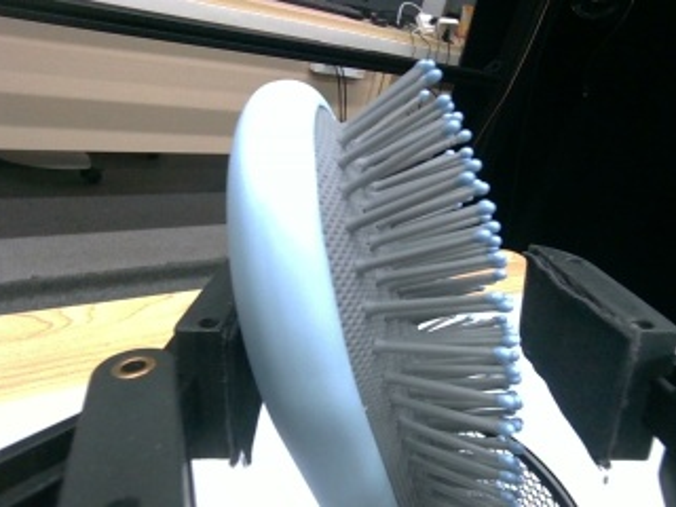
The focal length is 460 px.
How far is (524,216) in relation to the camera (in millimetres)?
1476

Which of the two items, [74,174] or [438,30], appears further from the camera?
[74,174]

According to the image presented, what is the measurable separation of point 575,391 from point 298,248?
0.060m

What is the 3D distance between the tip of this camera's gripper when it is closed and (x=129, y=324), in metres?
0.284

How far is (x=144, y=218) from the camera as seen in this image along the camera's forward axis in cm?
157.3

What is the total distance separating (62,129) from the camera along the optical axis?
3.757ft

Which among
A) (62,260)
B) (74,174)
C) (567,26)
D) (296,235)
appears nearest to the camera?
(296,235)

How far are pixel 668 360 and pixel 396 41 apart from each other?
4.704ft

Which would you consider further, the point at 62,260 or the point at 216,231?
the point at 216,231

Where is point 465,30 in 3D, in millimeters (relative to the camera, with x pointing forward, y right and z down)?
(1336, 378, -659)

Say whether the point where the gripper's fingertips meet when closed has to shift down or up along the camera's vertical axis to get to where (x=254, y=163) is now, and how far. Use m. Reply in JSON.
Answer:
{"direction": "up", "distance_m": 0.021}

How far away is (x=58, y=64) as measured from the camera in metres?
1.059

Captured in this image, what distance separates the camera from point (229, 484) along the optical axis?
0.236 meters

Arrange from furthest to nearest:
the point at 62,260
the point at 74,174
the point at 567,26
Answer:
1. the point at 74,174
2. the point at 62,260
3. the point at 567,26

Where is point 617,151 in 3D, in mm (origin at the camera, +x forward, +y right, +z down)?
(1184, 743, -272)

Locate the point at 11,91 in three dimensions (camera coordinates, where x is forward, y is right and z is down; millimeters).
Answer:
(1051, -735, -365)

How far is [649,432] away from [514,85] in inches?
52.77

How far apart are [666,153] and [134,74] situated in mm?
1312

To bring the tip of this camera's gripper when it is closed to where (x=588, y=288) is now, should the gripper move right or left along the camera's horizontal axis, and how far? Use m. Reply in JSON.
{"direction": "right", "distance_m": 0.033}

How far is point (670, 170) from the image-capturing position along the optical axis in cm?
106.8

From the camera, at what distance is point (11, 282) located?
47.39 inches

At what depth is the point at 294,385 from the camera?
0.069 m

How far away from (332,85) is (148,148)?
0.559 metres

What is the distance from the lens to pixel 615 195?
120.0cm

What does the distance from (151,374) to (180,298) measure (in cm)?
32.4

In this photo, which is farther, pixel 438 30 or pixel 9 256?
pixel 438 30

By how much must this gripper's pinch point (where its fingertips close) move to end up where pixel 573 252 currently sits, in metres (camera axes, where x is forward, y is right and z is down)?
(1.212, 0.682, -0.011)
